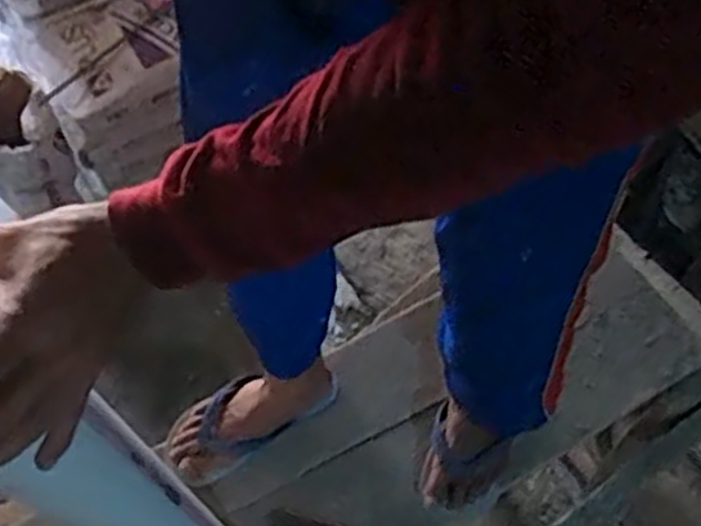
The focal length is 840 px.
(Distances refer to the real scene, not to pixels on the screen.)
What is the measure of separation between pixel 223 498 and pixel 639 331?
0.638 metres

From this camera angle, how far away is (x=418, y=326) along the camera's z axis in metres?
1.198

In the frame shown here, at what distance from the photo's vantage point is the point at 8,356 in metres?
0.401

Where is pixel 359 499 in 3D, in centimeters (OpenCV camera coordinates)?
(1.2, 32.0, 109.8)

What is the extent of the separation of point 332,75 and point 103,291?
0.516 ft

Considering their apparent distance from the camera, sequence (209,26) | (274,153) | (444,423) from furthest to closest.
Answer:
1. (444,423)
2. (209,26)
3. (274,153)

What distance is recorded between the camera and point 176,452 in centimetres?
110.3

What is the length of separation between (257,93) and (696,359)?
84.1 centimetres

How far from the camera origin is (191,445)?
3.614 ft

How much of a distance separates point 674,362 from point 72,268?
38.69 inches

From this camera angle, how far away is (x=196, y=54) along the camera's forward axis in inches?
25.68

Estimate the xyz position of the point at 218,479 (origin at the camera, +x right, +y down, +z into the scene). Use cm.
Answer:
(-17.7, 29.0, 109.6)

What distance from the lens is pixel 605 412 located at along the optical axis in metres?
1.181

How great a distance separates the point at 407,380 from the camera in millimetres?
1171

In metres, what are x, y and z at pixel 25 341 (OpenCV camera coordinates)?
(-0.155, 0.039, 0.407)

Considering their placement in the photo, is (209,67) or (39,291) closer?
(39,291)

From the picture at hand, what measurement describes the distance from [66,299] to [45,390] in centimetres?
4.8

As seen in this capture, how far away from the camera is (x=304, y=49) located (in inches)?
25.24

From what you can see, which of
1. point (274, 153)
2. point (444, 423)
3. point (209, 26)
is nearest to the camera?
point (274, 153)

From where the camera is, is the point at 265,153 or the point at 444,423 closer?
the point at 265,153

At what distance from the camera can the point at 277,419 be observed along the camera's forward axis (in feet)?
3.726

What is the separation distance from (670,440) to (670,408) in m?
0.051
